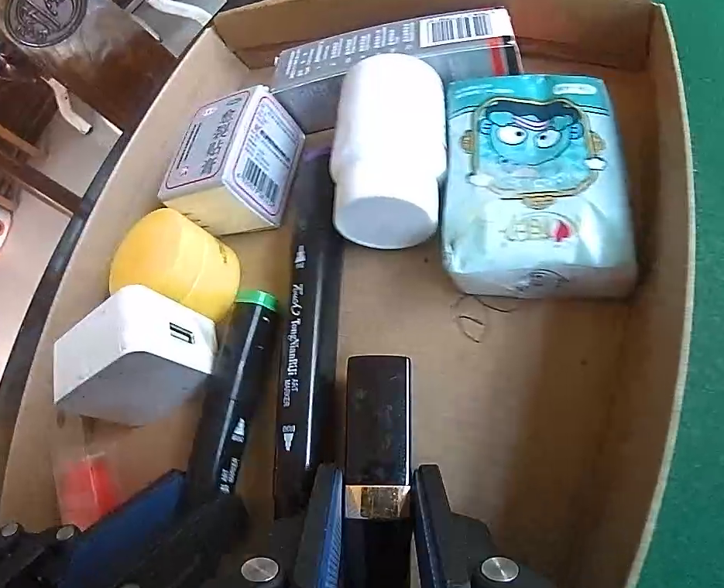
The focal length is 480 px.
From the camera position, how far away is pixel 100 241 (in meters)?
0.18

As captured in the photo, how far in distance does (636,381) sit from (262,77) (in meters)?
0.21

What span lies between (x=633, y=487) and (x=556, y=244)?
2.42 inches

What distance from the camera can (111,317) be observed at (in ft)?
0.42

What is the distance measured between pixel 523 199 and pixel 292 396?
0.271 feet

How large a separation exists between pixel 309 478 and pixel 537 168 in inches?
4.15

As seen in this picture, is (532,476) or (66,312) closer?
(532,476)

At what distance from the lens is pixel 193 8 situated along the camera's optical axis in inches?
59.44

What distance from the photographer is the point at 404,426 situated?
0.366ft

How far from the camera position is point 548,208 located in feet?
0.39

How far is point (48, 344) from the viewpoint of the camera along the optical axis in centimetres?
16.1

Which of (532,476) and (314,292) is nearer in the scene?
(532,476)

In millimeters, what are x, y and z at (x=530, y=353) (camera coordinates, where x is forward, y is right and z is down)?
(125, 46, 16)

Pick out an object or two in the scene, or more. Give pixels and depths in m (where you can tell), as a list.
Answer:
- gold band (378,502)
- open cardboard box (671,186): 0.103 m
- grey carton (389,43): 0.155 m

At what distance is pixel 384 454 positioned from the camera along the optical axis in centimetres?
10.8

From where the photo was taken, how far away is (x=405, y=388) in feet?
0.38

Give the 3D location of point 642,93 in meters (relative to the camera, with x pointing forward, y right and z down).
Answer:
(0.143, 0.100, -0.078)
